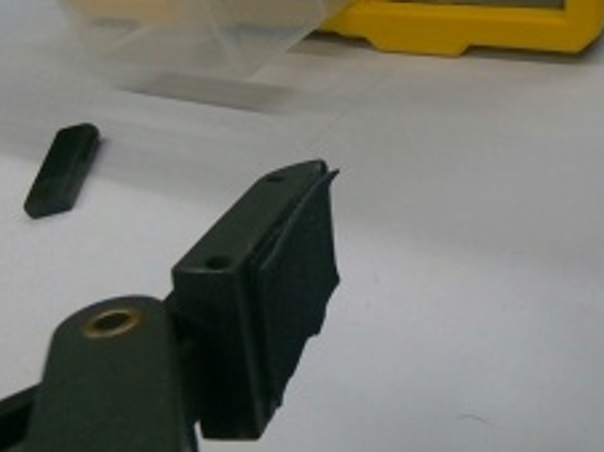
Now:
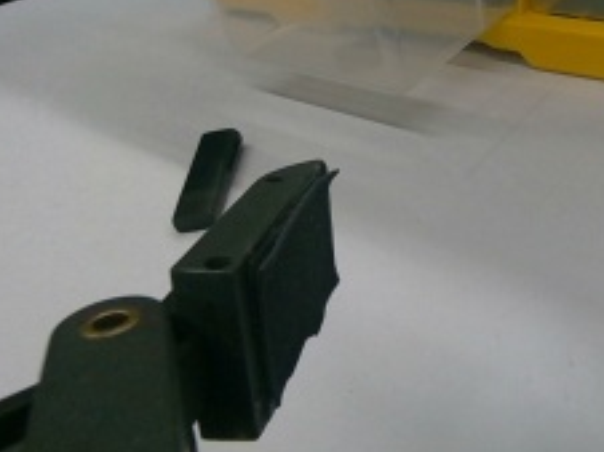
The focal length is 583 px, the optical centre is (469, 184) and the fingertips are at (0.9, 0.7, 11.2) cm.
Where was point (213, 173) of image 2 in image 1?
[67, 163]
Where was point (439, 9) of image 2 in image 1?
[281, 1]
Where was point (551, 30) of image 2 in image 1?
[392, 15]
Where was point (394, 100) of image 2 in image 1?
[247, 87]
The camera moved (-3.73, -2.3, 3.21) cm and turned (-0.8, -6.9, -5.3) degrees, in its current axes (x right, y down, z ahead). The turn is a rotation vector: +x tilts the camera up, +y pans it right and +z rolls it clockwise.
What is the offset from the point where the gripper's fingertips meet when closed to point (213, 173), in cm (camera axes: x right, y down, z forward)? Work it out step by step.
Same point in image 1: (67, 163)
Lens distortion: small
Corrected for the turn = (67, 163) rotated by (0.8, 6.9, 5.3) degrees = (166, 125)
Shift in y = 125 - 173 = -48 px
Pixels from centre = 125 - 184 = -59 px
Depth = (focal length × move down - pixels from centre × move ahead) / shift = (583 × (-2.3) - (-59) × 3.21) / (-48) = (-1340.9 - (-189.39)) / (-48) = -1151.51 / (-48) = 24.0 cm
Right of the camera = (x - centre x) × depth / focal length = (213 - 469) × 24.0 / 583 = -10.5 cm
Down from the camera = (y - centre y) × depth / focal length = (173 - 184) × 24.0 / 583 = -0.5 cm
From the fingertips = (right, down, depth) - fingertips = (-10.5, -0.5, 24.0) - (0.9, 0.7, 11.2) = (-11.4, -1.2, 12.8) cm
If I closed now, would that point be between the fingertips? no
